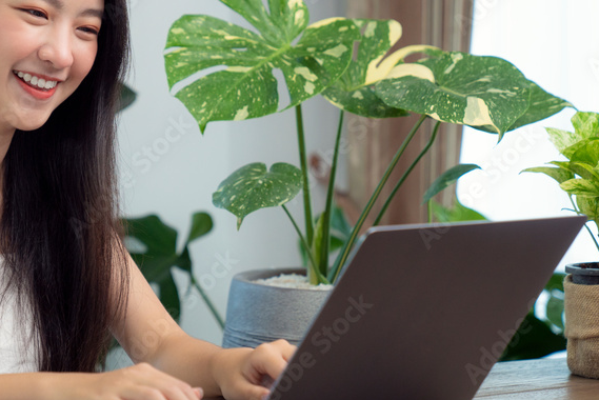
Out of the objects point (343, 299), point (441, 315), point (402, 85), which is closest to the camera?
point (343, 299)

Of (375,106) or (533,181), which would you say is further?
(533,181)

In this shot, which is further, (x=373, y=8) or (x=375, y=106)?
(x=373, y=8)

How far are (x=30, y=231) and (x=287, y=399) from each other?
0.70 meters

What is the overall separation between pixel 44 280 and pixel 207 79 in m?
0.37

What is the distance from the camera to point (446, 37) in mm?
2847

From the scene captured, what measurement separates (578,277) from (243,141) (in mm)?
1782

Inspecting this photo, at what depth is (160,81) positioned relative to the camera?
2685 mm

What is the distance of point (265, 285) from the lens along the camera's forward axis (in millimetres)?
1472

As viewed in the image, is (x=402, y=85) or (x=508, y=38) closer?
(x=402, y=85)

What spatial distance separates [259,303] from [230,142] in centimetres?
145

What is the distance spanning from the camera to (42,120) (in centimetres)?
124

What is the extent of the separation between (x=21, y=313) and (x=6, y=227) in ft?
0.41

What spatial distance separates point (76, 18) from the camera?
3.90ft

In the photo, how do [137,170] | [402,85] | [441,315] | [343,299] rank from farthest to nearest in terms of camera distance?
[137,170]
[402,85]
[441,315]
[343,299]

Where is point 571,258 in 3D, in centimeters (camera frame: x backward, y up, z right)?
(-279, -17, 79)

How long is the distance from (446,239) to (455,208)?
115cm

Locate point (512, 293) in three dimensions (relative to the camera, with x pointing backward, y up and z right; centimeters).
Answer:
(-88, -9, 20)

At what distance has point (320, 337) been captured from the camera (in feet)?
2.30

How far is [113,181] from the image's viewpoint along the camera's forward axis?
1.41m

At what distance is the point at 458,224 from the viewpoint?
754 mm

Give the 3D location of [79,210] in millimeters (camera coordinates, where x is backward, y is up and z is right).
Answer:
(-1348, -15, -325)

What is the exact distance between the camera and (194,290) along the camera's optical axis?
2801 mm
